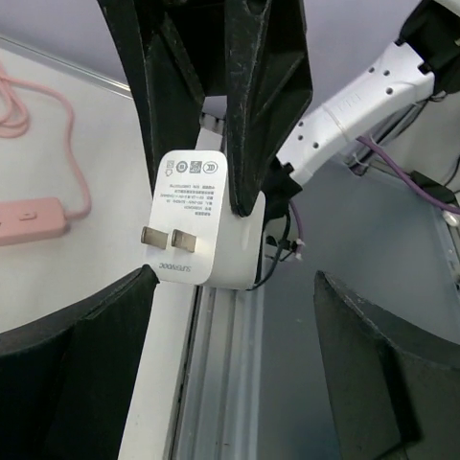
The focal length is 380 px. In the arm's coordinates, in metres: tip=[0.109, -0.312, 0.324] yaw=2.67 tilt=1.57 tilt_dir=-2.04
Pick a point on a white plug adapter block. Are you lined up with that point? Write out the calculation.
White plug adapter block: at (198, 243)
Going straight down, the gripper lands at: (231, 279)
Error right in the picture ≈ -0.017 m
Error up in the picture ≈ 0.007 m
Picture right, in the arm's axes = (cos(yaw), sin(yaw)) = (cos(2.67), sin(2.67)) = (-0.891, 0.454)
Picture up, in the arm's axes = (-sin(yaw), cos(yaw)) = (-0.454, -0.891)
Move = error right × picture right + error up × picture up = -0.017 × (-0.891, 0.454) + 0.007 × (-0.454, -0.891) = (0.012, -0.014) m
New position = tip + move = (0.109, -0.312) + (0.012, -0.014) = (0.121, -0.326) m
Length of the move = √(0.012² + (-0.014)²) = 0.018 m
Lined up (within 0.02 m)? 0.018 < 0.02, so yes
